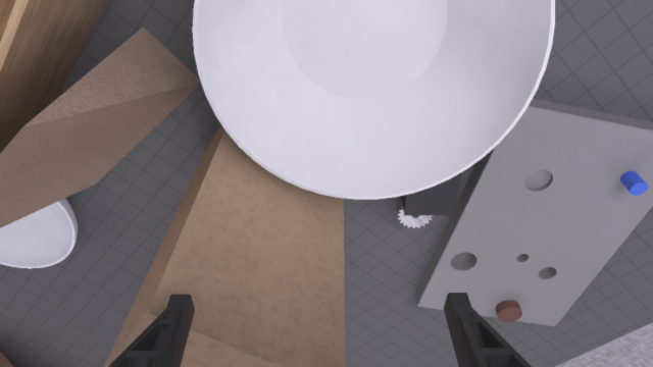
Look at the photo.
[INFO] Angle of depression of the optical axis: 54 degrees
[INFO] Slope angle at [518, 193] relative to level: 0 degrees
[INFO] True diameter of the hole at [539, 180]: 17 mm
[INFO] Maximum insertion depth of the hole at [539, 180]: 3 mm
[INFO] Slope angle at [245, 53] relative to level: 57 degrees
